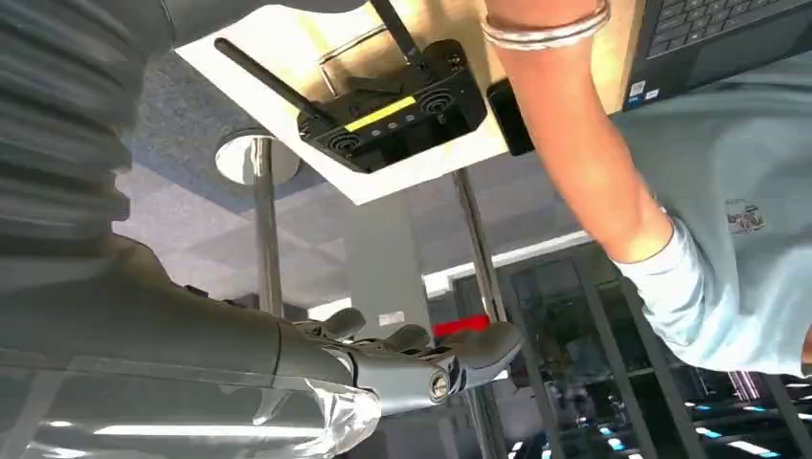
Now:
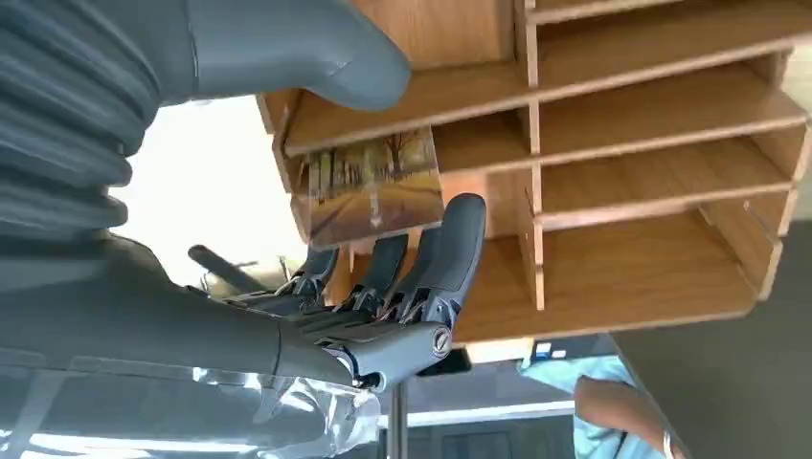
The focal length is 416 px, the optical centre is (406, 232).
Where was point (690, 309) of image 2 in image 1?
out of view
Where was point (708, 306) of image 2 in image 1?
out of view
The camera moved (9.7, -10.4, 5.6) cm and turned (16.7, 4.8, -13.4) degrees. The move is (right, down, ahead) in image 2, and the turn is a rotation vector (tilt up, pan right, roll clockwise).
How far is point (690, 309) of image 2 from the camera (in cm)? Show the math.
Same point in image 1: out of view, so can't triangulate
Depth by eye: about 19.4 cm
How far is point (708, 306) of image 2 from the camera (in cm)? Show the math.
Same point in image 1: out of view, so can't triangulate
Depth by eye: about 19.4 cm
